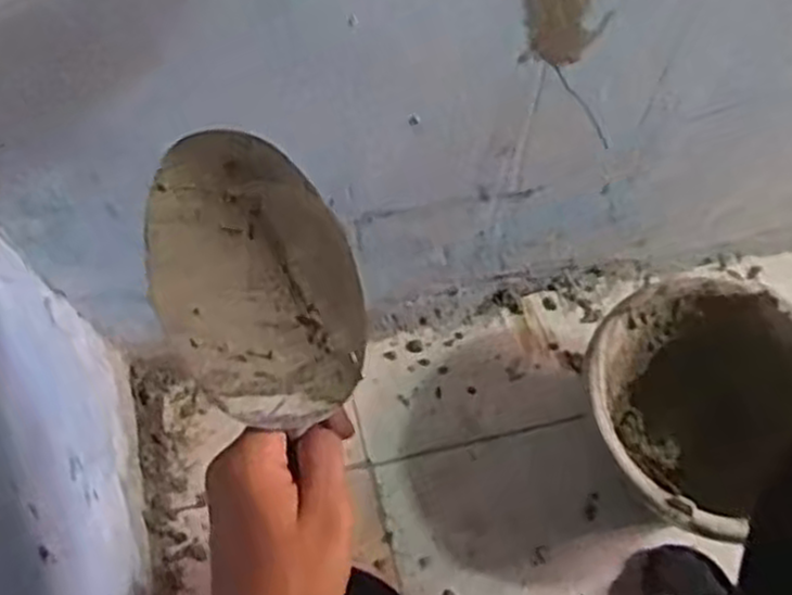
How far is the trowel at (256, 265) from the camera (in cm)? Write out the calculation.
Edges: (171, 146), (340, 409)
Actual span: about 16.4 cm
Span in pixels = sqrt((340 - 171)^2 + (409 - 146)^2) = 313 px
Focal length: about 840 px
Depth = focal length * actual span / span in pixels = 840 * 16.4 / 313 = 44.0 cm
